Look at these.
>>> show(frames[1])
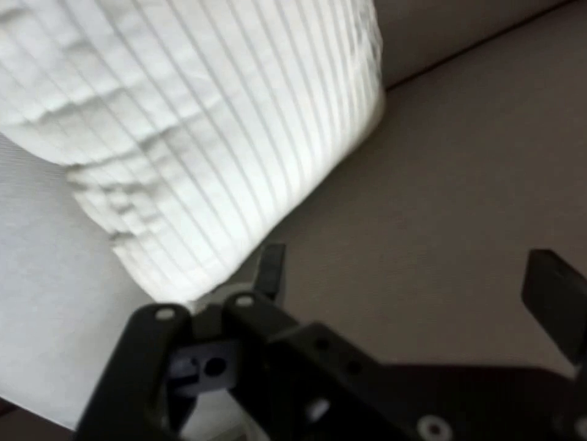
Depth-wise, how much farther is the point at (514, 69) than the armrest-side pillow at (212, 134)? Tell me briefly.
My estimate is 12.4 cm.
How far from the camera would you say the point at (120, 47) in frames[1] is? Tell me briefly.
Maybe 21.0 cm.
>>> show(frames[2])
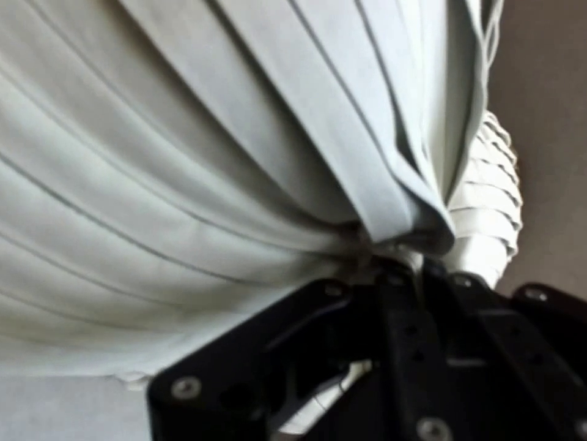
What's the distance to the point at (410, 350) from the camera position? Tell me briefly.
9.0 cm from the camera.
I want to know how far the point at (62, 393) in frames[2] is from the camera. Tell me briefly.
It's roughly 25.5 cm from the lens.
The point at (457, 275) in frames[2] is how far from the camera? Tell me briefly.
I'd say 12.9 cm.
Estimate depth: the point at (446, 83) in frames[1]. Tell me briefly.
40.0 cm or so.
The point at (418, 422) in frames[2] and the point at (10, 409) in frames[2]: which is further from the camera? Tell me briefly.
Looks like the point at (10, 409) in frames[2].
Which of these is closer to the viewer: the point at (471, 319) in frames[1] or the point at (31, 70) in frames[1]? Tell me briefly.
The point at (31, 70) in frames[1], it seems.
